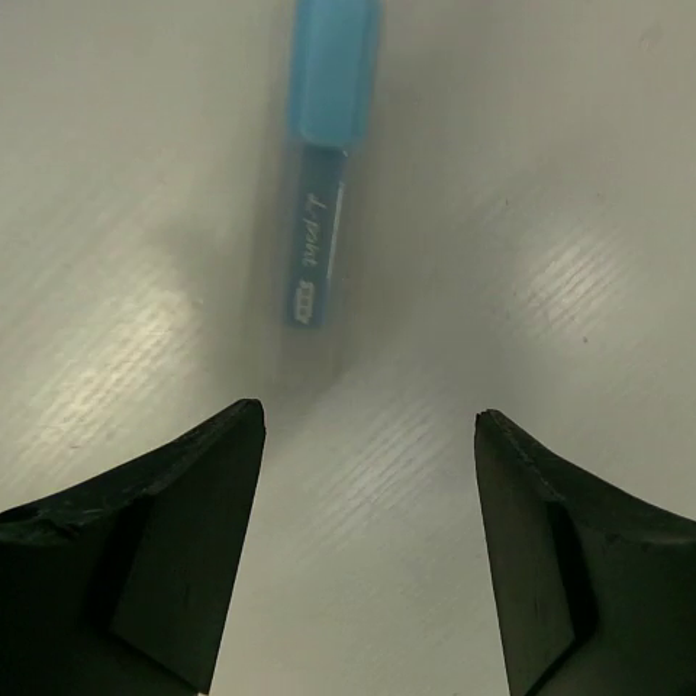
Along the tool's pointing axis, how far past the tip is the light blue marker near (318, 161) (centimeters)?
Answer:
Approximately 6.6 cm.
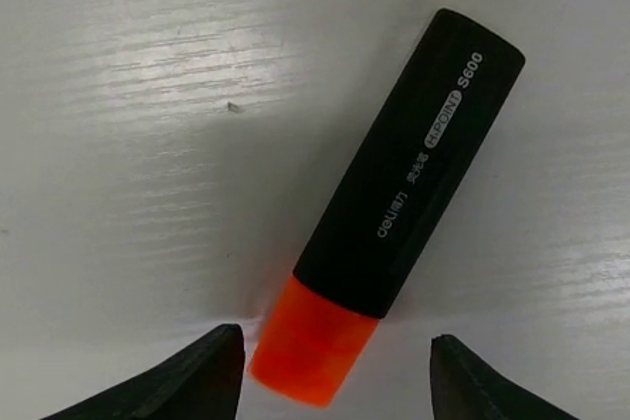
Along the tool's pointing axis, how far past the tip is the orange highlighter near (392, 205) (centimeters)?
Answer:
Approximately 1.8 cm.
